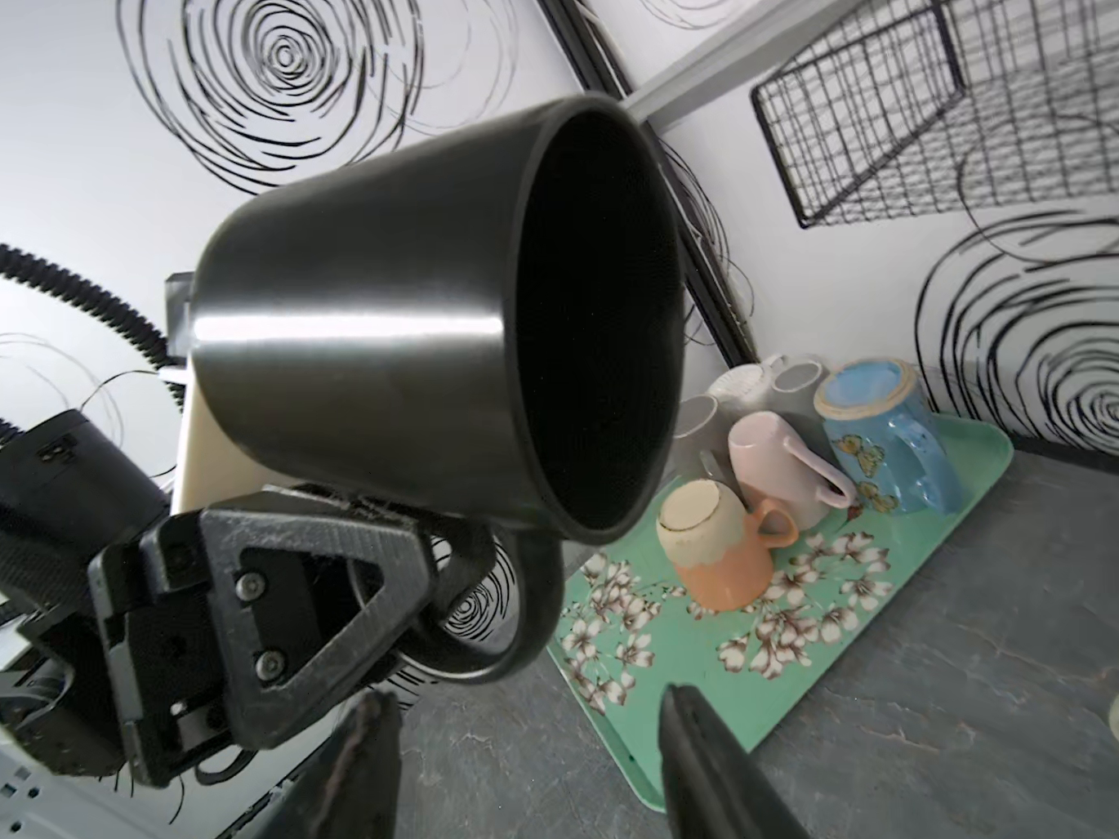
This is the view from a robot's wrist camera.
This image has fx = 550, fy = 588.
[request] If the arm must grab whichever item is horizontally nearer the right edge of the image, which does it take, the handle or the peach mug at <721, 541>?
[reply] the peach mug
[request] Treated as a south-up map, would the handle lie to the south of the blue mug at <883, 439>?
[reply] no
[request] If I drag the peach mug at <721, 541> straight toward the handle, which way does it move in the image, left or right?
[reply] left
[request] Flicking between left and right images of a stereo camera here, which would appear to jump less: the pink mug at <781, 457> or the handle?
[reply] the pink mug
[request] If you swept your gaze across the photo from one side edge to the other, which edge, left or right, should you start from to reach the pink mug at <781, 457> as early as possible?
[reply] right
